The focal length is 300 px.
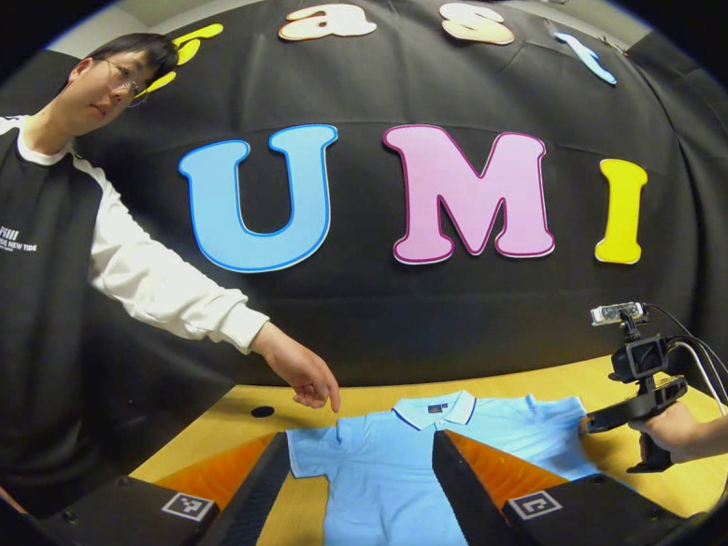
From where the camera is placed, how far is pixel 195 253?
1.792ft

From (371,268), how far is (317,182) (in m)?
0.21

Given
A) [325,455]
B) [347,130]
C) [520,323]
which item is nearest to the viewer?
[325,455]

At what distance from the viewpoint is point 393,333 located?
0.60m

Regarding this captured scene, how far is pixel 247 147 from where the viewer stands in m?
0.51

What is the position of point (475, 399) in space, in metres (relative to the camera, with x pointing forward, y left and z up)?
(0.533, -0.226, -0.286)

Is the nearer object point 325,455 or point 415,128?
point 325,455

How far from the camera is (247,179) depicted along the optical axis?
523mm

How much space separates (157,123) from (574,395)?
3.746 feet

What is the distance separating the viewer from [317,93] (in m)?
0.51

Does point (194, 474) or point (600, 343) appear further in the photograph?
point (600, 343)

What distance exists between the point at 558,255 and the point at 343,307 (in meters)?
0.48

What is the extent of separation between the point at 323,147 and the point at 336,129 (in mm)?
50

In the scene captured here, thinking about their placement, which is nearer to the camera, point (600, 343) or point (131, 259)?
point (131, 259)

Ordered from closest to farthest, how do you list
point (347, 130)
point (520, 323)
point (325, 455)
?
point (325, 455), point (347, 130), point (520, 323)

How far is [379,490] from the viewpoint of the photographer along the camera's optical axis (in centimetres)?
28.9

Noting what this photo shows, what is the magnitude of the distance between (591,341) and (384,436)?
0.60m

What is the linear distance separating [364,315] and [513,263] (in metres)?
0.33

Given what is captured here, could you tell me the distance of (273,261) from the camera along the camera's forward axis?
549 millimetres

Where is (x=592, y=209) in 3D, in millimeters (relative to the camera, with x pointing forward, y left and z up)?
(536, -522, 183)

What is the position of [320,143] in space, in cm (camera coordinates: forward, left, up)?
(51.5, 8.2, 27.7)

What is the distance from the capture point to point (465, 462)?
0.09m

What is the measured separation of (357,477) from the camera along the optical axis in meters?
0.33
